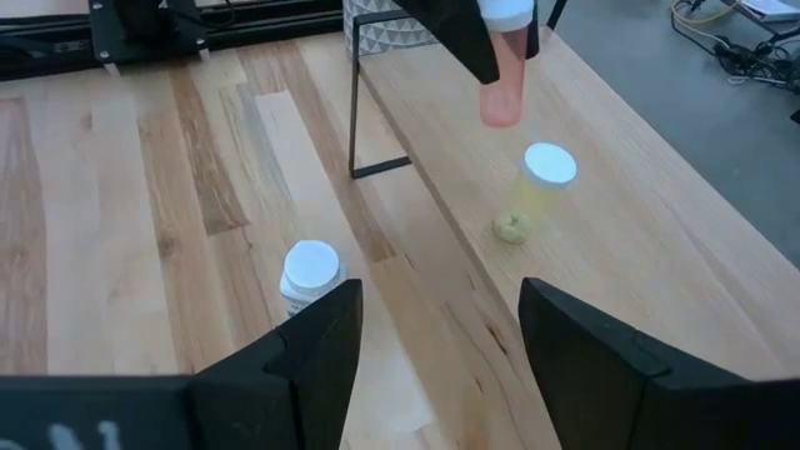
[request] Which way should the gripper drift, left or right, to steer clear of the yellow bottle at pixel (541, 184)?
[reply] left
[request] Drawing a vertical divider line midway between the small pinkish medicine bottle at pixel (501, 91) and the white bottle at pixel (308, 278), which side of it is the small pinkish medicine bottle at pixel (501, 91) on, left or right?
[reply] right
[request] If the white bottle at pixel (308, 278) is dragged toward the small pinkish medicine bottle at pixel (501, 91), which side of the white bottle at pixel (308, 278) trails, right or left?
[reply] left
